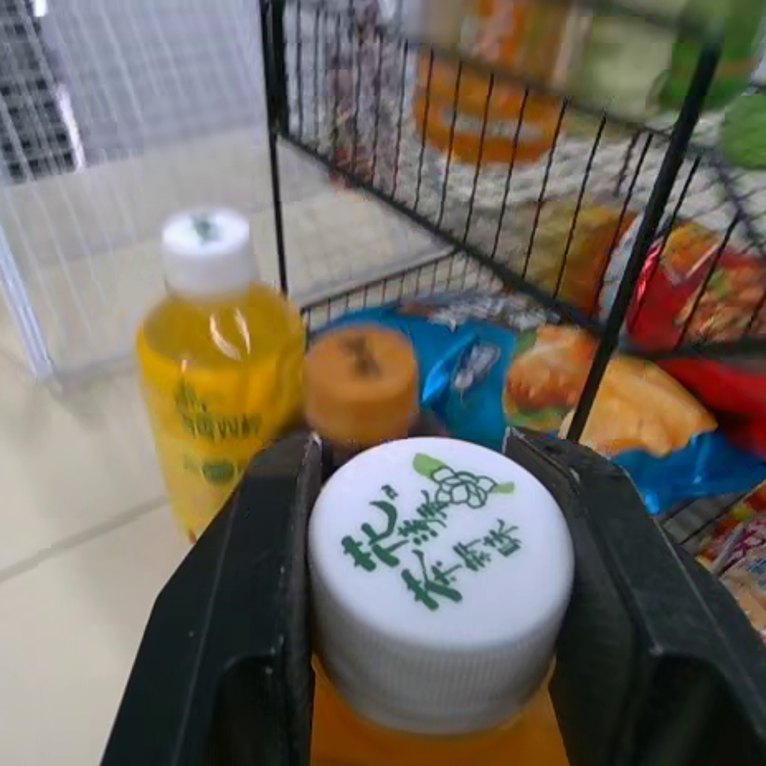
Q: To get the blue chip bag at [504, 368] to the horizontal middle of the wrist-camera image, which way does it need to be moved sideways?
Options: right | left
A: left
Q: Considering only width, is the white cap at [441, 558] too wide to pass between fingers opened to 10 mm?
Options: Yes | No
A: Yes
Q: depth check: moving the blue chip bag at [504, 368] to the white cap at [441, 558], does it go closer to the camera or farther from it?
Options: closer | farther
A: closer
